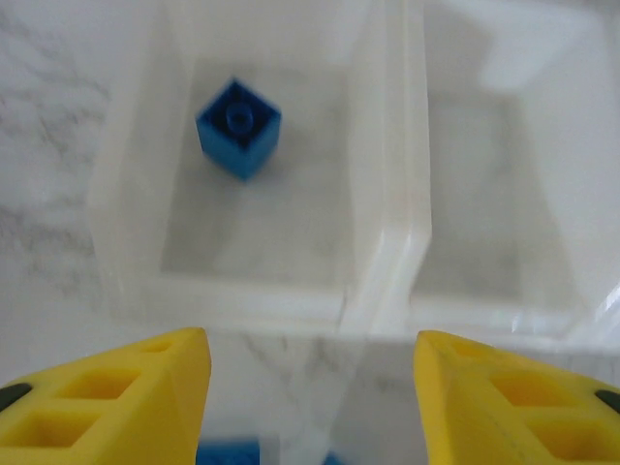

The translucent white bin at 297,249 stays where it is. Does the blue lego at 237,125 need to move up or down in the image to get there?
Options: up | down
down
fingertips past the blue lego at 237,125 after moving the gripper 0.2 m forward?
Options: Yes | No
Yes
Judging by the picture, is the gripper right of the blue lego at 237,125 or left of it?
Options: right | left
right
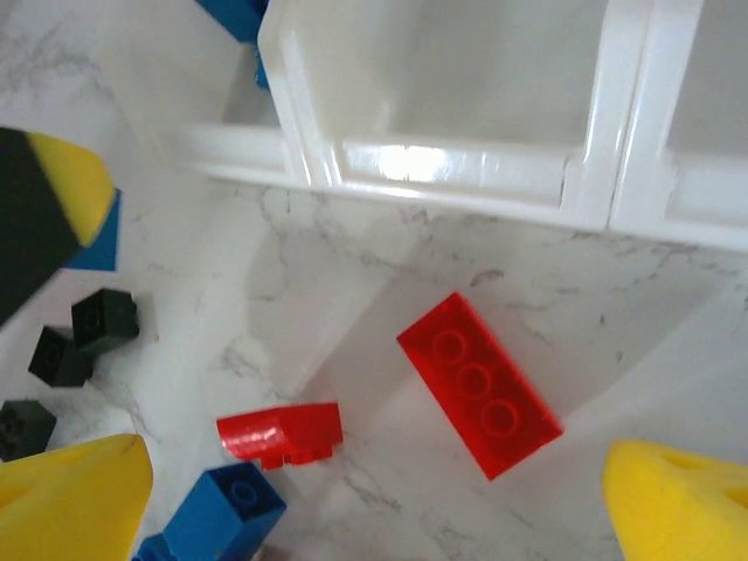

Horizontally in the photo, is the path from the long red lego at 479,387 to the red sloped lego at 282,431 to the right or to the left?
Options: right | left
left
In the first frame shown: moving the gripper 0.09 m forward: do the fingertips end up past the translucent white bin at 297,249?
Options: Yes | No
No
